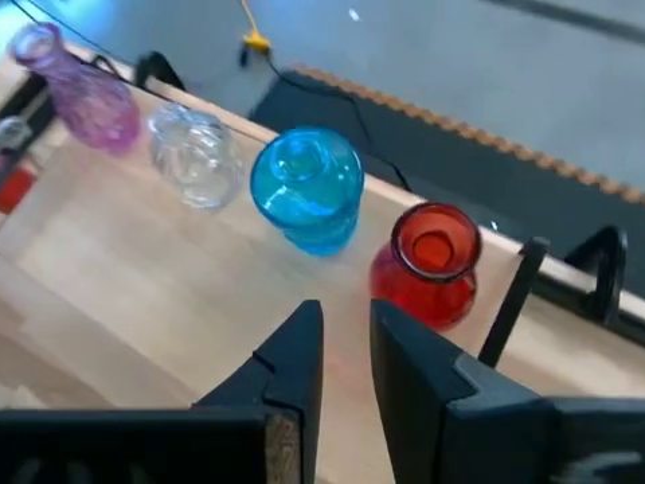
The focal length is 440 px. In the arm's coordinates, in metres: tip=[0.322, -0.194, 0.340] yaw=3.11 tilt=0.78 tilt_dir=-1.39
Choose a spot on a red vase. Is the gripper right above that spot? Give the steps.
Red vase: pixel (422, 269)
Where the gripper would land: (380, 385)
Error right in the image ~ 0.027 m
Error up in the image ~ 0.045 m
Image right, in the arm's axes = (cos(yaw), sin(yaw)) = (cos(3.11), sin(3.11)) = (-1.000, 0.032)
Image up, in the arm's axes = (-sin(yaw), cos(yaw)) = (-0.032, -1.000)
Move = error right * image right + error up * image up = 0.027 * (-1.000, 0.032) + 0.045 * (-0.032, -1.000) = (-0.028, -0.044) m
Goal = tip + move = (0.322, -0.194) + (-0.028, -0.044) = (0.294, -0.238) m
Distance to move = sqrt((-0.028)**2 + (-0.044)**2) = 0.052 m
Lined up (within 0.02 m)? 0.052 >= 0.02, so no
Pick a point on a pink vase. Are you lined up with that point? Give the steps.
Pink vase: pixel (97, 106)
Where the gripper would land: (380, 385)
Error right in the image ~ -0.209 m
Error up in the image ~ 0.208 m
Image right, in the arm's axes = (cos(yaw), sin(yaw)) = (cos(3.11), sin(3.11)) = (-1.000, 0.032)
Image up, in the arm's axes = (-sin(yaw), cos(yaw)) = (-0.032, -1.000)
Move = error right * image right + error up * image up = -0.209 * (-1.000, 0.032) + 0.208 * (-0.032, -1.000) = (0.202, -0.215) m
Goal = tip + move = (0.322, -0.194) + (0.202, -0.215) = (0.524, -0.409) m
Distance to move = sqrt(0.202**2 + (-0.215)**2) = 0.295 m
Lined up (within 0.02 m)? 0.295 >= 0.02, so no
